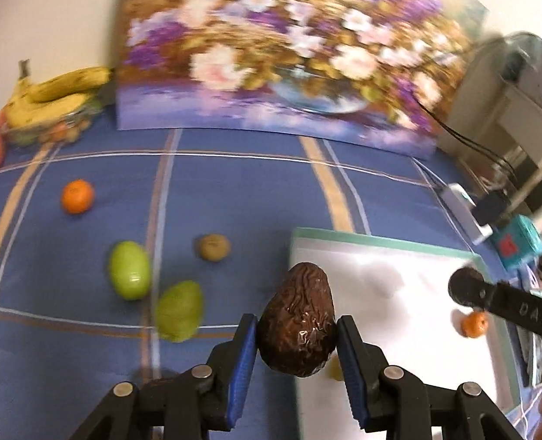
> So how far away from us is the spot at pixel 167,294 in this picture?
19.1 cm.
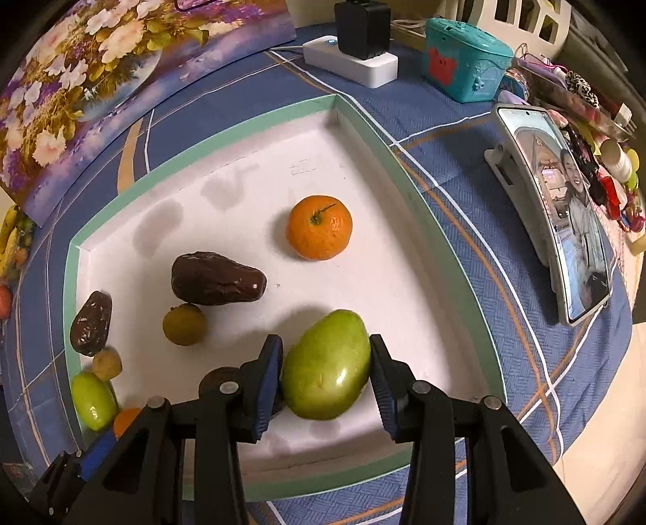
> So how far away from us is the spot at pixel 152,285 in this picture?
15.4 cm.
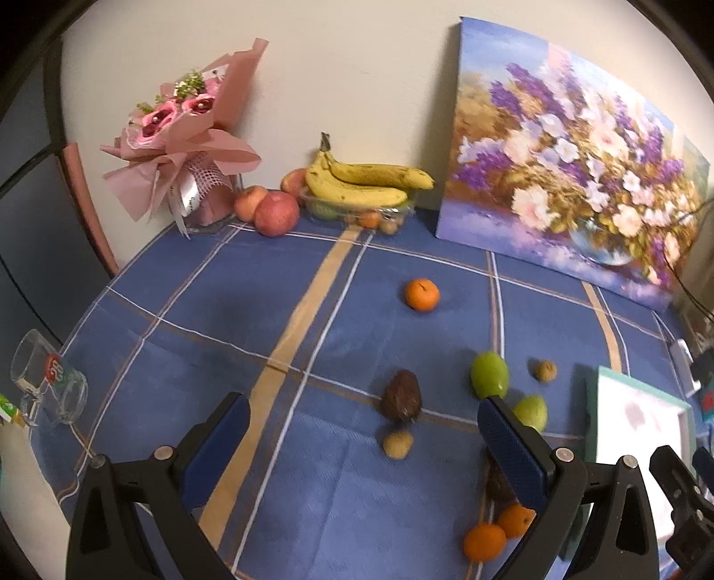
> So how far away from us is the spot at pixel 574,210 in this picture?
32.2 cm.
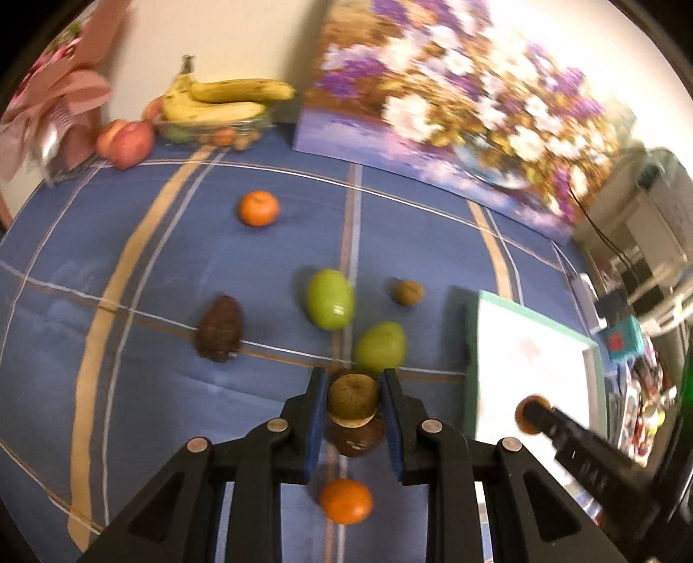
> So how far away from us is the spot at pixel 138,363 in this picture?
16.6 cm.
